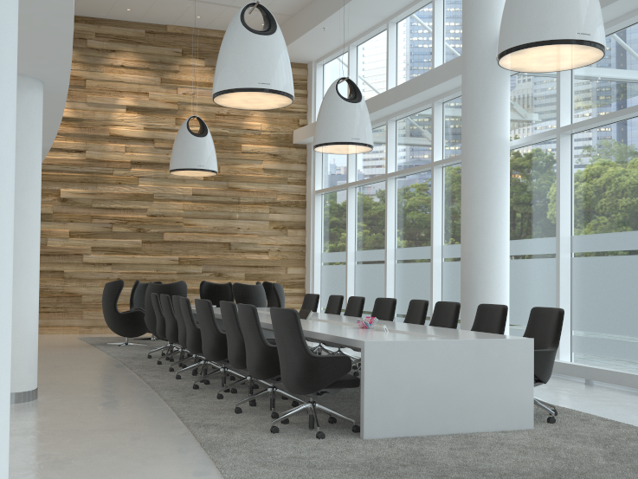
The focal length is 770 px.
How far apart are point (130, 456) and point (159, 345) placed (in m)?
8.43

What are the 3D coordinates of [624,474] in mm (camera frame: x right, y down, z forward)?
(1880, 1448, 4805)

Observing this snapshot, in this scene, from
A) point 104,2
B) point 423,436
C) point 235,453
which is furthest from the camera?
point 104,2

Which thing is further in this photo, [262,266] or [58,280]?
[262,266]

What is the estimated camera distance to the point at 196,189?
16.7 meters

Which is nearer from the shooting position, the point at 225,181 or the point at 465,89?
the point at 465,89

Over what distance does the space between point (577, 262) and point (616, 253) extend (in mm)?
700

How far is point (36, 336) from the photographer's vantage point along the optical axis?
7.30 meters

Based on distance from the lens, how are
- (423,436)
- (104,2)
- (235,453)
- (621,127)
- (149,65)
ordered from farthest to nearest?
(149,65) > (104,2) > (621,127) > (423,436) > (235,453)

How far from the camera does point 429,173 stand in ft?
44.3

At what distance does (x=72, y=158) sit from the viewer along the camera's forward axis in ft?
52.0

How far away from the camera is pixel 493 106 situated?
35.0 ft

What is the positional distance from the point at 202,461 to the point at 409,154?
9.97 meters

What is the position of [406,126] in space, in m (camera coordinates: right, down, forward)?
(1.60, -2.07, 14.28)

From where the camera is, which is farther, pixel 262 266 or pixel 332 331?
pixel 262 266

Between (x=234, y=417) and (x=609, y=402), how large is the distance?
12.7ft

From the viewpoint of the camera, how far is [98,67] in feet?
52.9

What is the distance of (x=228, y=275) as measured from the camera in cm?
1689

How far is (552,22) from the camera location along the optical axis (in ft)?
20.6

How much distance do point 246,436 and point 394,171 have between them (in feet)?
30.3

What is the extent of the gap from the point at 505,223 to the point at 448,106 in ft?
10.2

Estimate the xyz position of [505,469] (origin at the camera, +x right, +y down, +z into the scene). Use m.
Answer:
(1.17, 1.44, 4.84)

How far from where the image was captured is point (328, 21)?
14.9 m
